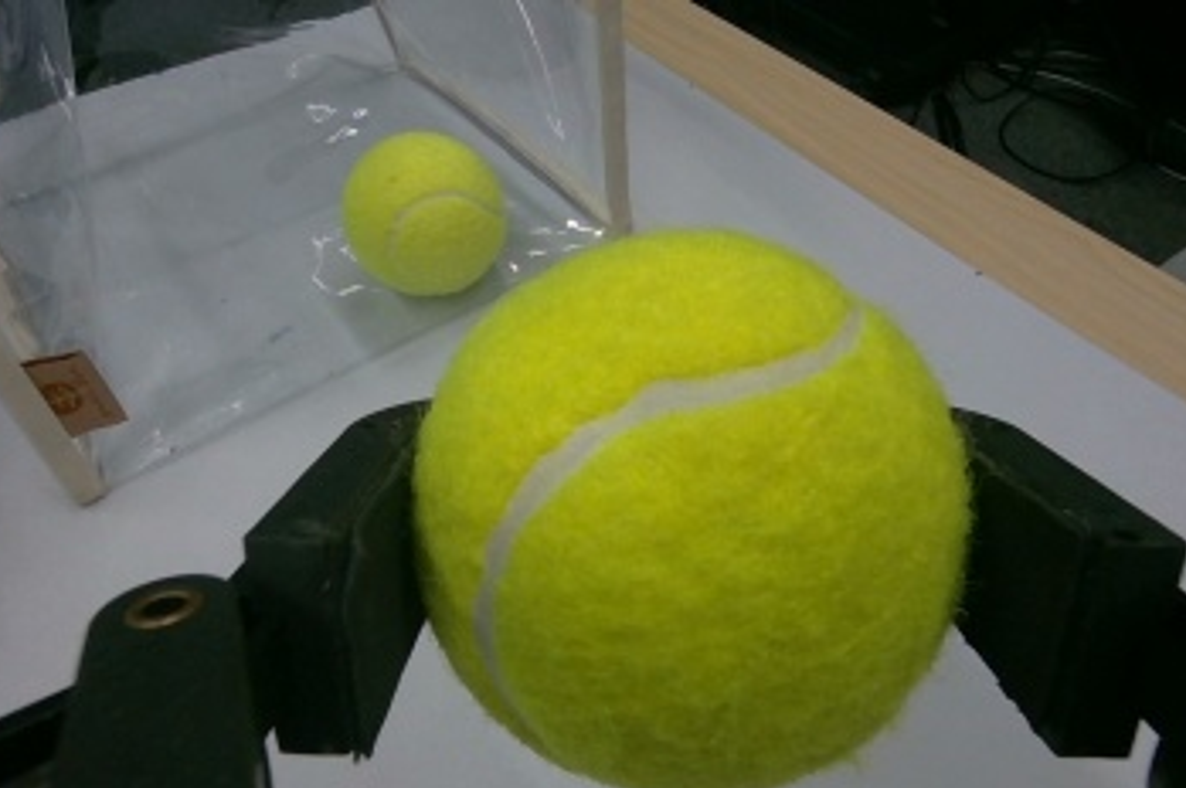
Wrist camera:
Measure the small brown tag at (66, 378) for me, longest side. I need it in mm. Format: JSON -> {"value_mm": 27}
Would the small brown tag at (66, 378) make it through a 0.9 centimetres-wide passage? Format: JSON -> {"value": false}
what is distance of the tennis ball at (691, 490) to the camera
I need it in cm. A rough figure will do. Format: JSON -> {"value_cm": 7}
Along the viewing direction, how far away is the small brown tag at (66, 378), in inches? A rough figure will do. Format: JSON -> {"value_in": 9}
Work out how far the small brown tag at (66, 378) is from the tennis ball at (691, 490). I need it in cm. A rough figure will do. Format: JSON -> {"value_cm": 25}
